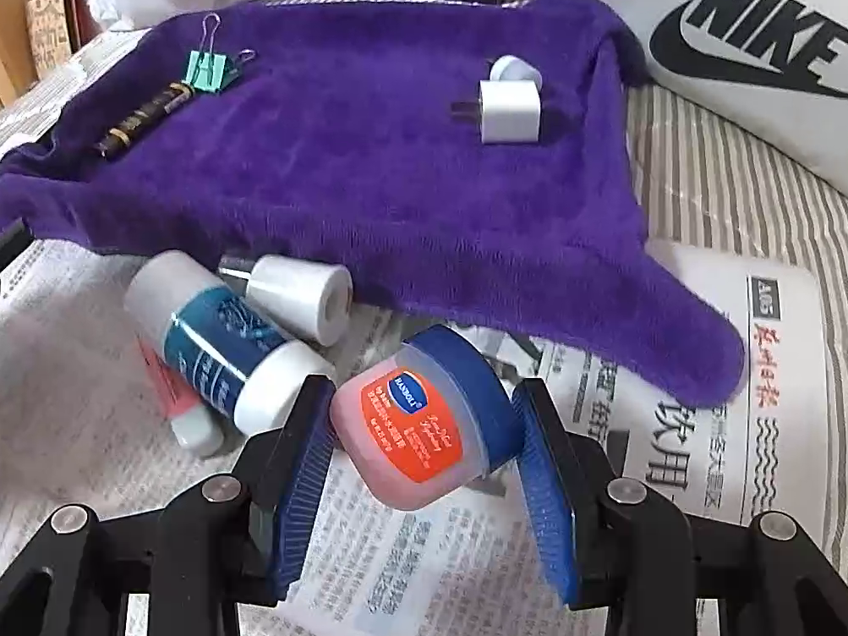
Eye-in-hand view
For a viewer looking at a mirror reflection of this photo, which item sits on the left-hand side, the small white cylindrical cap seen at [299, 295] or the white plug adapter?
the white plug adapter
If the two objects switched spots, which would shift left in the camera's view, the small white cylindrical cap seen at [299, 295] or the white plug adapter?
the white plug adapter
